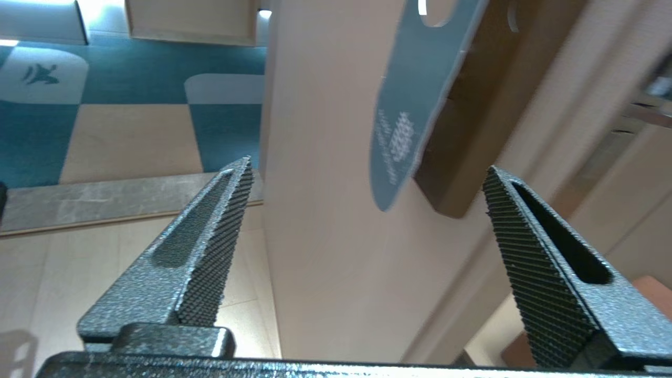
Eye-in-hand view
Input: What's the z-distance of the surface at (289, 262) from the camera?
A: 52.6 cm
B: 20.9 cm
C: 33.2 cm
D: 83.5 cm
Output: D: 83.5 cm
Input: I need to know if the surface at (243, 186) is closer than 5.6 cm to the camera.
A: No
B: Yes
Output: A: No
Input: What's the camera's distance to the surface at (169, 185)?
A: 143.2 cm
B: 309.7 cm
Output: A: 143.2 cm
Input: Out of the sign at (415, 100) and the surface at (265, 280), which one is the farther away?
A: the sign at (415, 100)
B: the surface at (265, 280)
Output: B: the surface at (265, 280)
Input: which is deeper the surface at (256, 109) or the surface at (220, 149)
A: the surface at (220, 149)
B: the surface at (256, 109)
Output: B: the surface at (256, 109)
